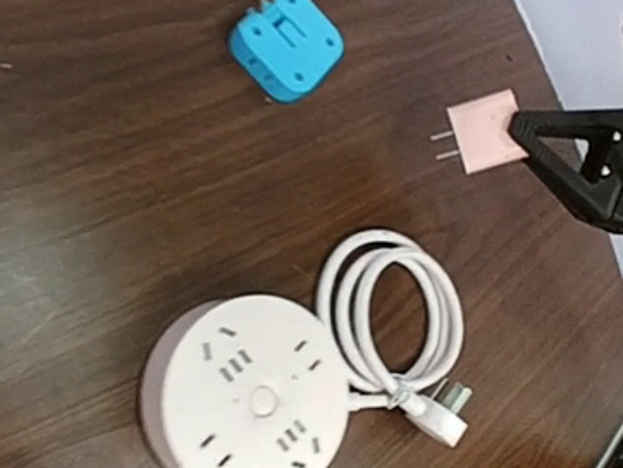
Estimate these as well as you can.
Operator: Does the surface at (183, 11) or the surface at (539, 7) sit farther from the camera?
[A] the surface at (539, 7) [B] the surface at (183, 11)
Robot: [A] the surface at (539, 7)
